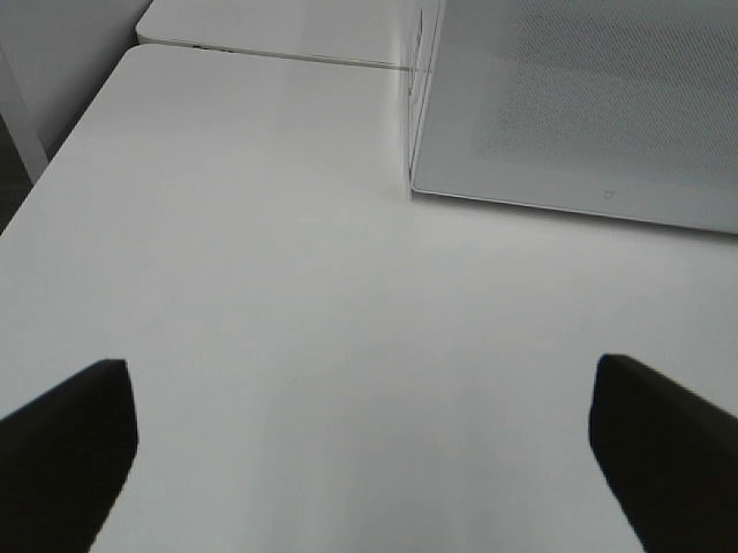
The extra depth of the surface at (605, 320) over the surface at (420, 470) is 83 millimetres.
Between the surface at (429, 192) and the surface at (488, 29), the one closer to the camera is the surface at (488, 29).
The surface at (509, 143) has a depth from the camera of 453 millimetres.
Ranking the surface at (281, 522) and the surface at (309, 341) by depth, the farther comes out as the surface at (309, 341).
The 3D distance between the surface at (309, 341) and the surface at (281, 522) comes to 123 millimetres.
Measured in 3D, the distance from the surface at (420, 470) to the surface at (488, 29) is 291 millimetres.
